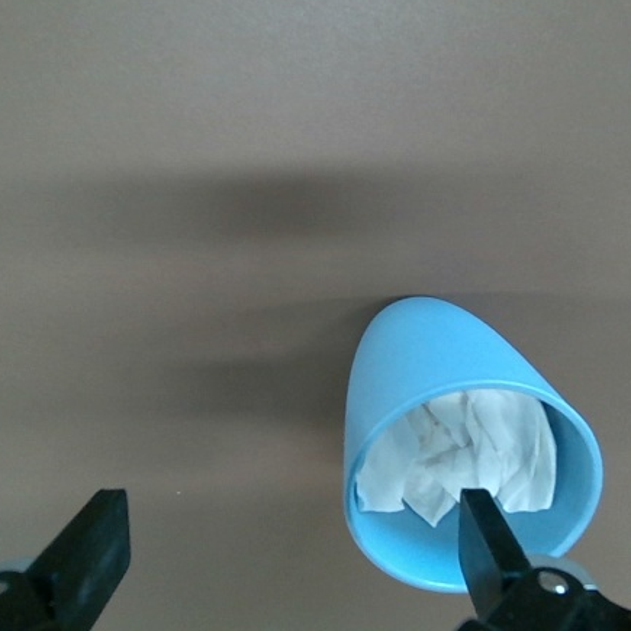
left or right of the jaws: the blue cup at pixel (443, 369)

right

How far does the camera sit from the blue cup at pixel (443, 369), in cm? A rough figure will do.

17cm

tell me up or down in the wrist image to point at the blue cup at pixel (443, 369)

up

